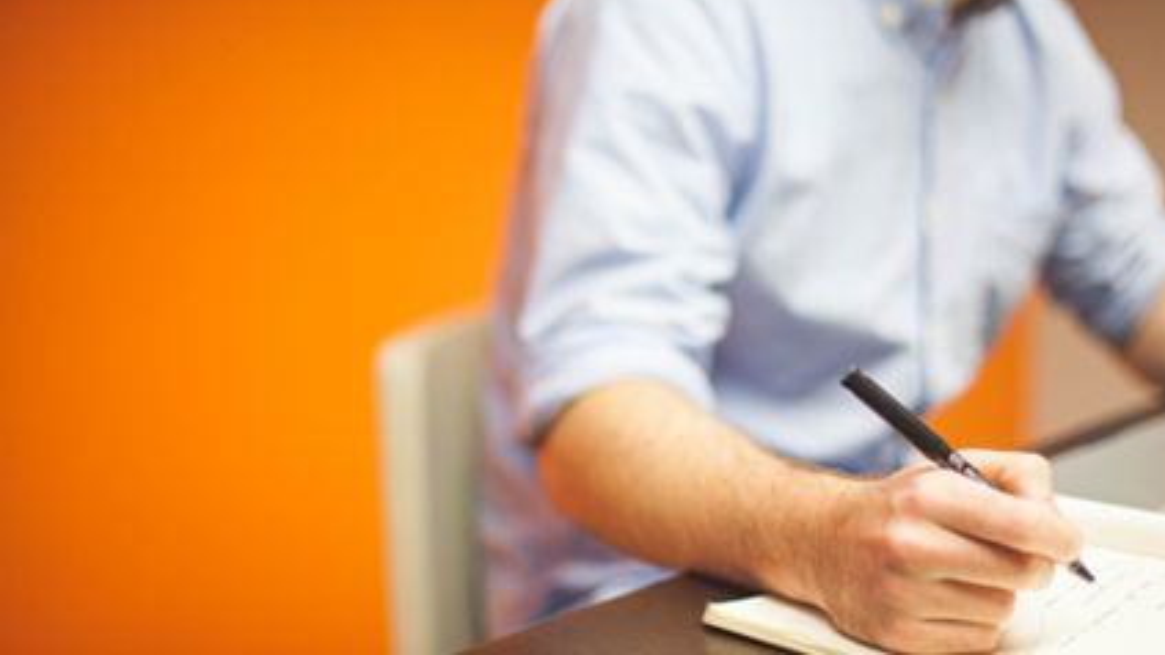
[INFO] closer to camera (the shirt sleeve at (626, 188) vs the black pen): the black pen
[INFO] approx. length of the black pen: 13 cm
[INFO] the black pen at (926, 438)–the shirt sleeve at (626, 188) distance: 35 cm
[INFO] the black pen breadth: 1 cm
